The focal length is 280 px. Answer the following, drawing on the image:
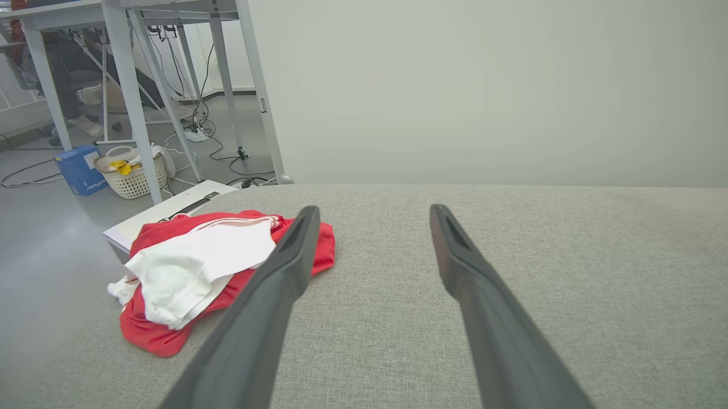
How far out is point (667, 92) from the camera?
481mm

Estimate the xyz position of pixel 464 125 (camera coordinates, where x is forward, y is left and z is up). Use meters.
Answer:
(0.581, -0.213, 0.145)

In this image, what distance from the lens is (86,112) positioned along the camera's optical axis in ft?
5.63

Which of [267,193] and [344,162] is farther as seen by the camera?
[344,162]

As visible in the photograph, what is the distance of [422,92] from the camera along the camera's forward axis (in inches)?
22.07

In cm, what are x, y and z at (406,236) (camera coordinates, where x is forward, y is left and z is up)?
(32.2, -5.0, -4.9)

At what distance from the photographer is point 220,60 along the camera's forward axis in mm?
1224

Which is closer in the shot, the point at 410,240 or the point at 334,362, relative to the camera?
the point at 334,362

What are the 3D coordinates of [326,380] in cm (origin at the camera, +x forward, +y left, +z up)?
(19.9, 2.7, -13.6)

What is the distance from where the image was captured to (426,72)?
54.0 centimetres

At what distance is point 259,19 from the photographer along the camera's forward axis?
1.772 ft

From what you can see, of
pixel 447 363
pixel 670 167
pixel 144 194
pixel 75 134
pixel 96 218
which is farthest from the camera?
pixel 75 134

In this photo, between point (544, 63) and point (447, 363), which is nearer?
point (447, 363)

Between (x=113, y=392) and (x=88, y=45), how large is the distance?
89.22 inches

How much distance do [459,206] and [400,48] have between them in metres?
0.34

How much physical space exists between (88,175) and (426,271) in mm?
1495

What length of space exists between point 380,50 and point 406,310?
1.577ft

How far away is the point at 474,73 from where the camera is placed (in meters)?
0.53

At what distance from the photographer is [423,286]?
0.858 ft

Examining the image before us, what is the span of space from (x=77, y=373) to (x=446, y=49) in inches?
25.54

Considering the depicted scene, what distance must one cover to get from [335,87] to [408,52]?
16.4 centimetres

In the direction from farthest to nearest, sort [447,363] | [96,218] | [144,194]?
[144,194] → [96,218] → [447,363]

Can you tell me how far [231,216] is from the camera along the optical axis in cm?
28.0
